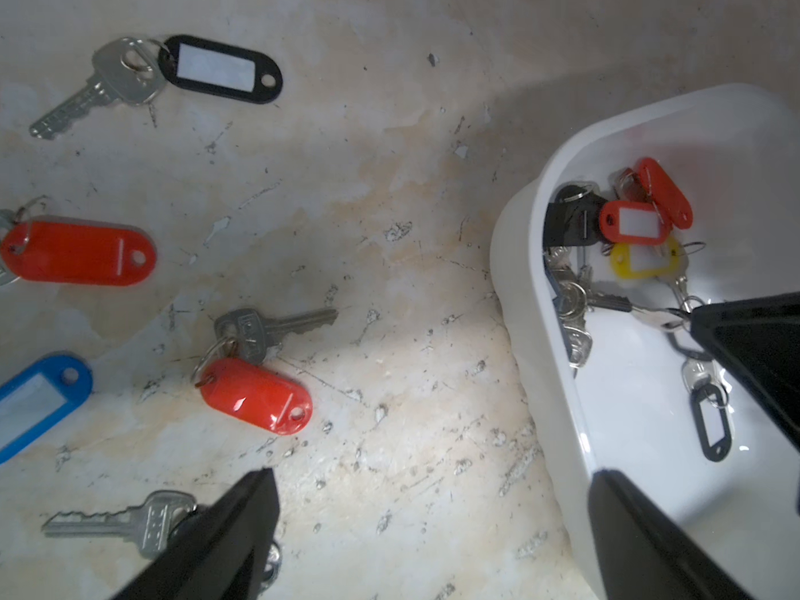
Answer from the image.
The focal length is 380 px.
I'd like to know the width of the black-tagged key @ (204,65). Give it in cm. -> Around 2.2 cm across.
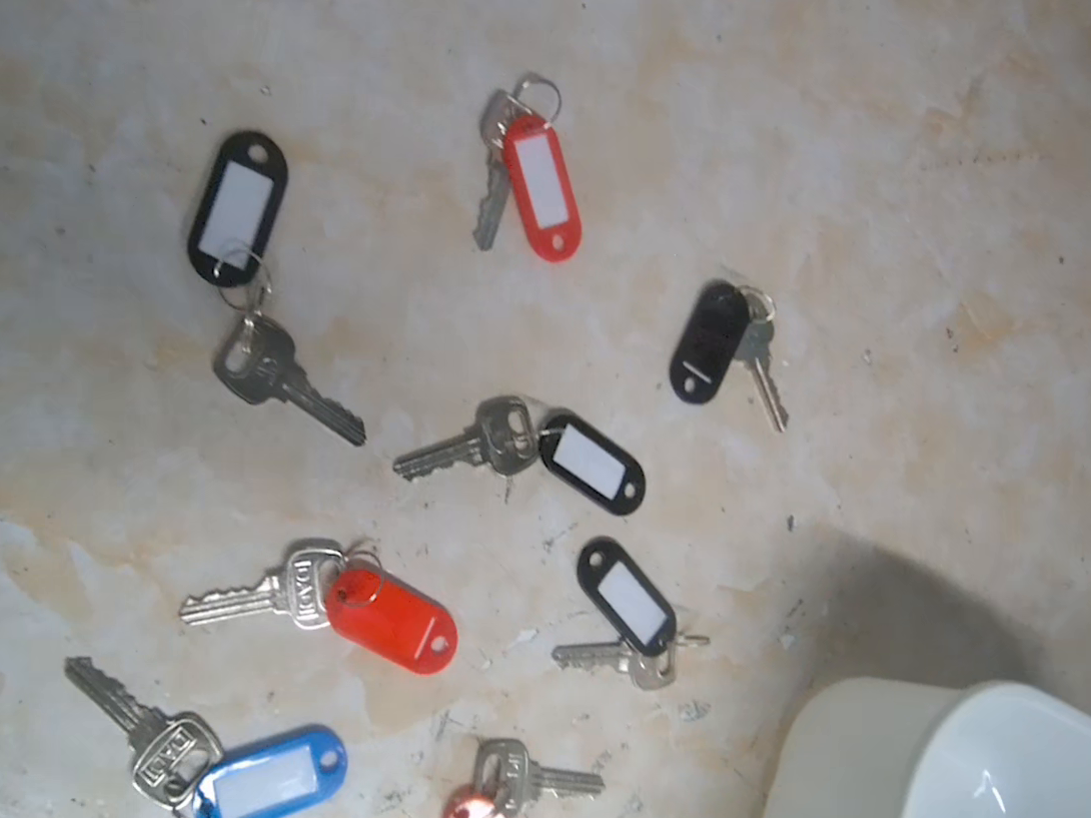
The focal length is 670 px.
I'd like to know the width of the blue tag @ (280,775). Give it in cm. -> Around 2.4 cm across.
